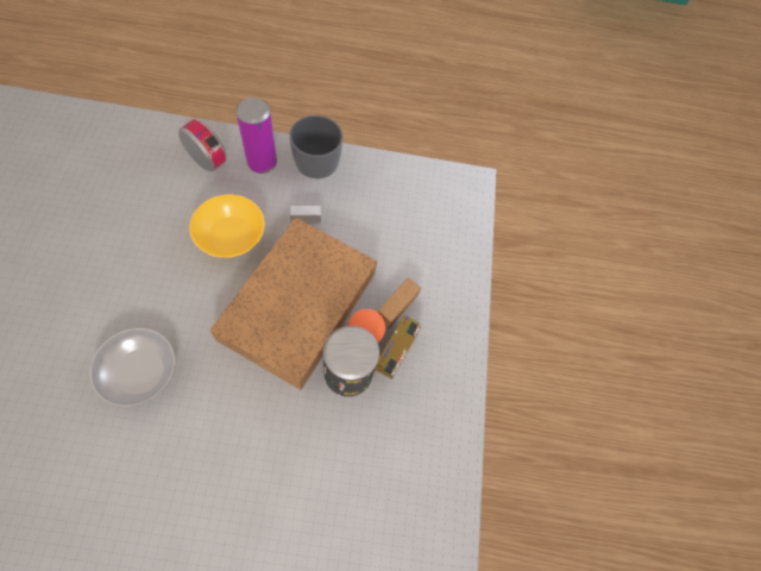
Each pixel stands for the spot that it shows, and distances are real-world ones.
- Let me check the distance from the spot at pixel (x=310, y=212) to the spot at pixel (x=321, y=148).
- 6.1 in
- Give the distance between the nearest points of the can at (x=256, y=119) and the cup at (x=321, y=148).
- 1.0 in
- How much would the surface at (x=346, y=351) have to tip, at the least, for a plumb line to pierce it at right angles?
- 0 degrees
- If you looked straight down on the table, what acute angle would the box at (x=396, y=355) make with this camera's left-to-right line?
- 61 degrees
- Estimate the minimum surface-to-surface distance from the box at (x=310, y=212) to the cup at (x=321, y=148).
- 2.7 in
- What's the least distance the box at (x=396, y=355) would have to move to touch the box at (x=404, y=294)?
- 0.3 in
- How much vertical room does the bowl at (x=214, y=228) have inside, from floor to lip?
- 1.2 in
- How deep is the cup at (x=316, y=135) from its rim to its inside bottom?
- 2.5 in
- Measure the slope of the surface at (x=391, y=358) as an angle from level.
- 0 degrees
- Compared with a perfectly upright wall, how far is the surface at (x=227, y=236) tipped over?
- 90 degrees
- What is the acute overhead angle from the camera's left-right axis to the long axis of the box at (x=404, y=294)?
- 51 degrees
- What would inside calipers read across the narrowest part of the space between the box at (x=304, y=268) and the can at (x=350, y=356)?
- 0.4 in
